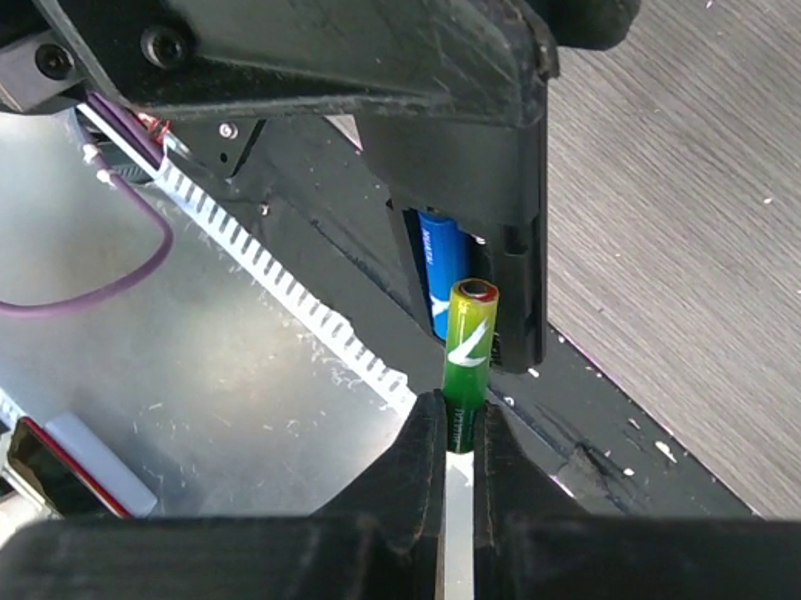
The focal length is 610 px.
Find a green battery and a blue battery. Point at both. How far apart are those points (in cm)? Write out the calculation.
Green battery: pixel (474, 298), depth ≈ 12.2 cm
Blue battery: pixel (446, 244), depth ≈ 12.6 cm
Difference across the image ≈ 1.3 cm
Depth difference = 12.6 - 12.2 = 0.4 cm
Straight-line distance = sqrt(difference across the image^2 + depth difference^2) = sqrt(1.3^2 + 0.4^2) = 1.4 cm
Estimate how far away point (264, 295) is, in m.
0.429
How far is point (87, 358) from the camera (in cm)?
52.9
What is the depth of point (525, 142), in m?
0.096
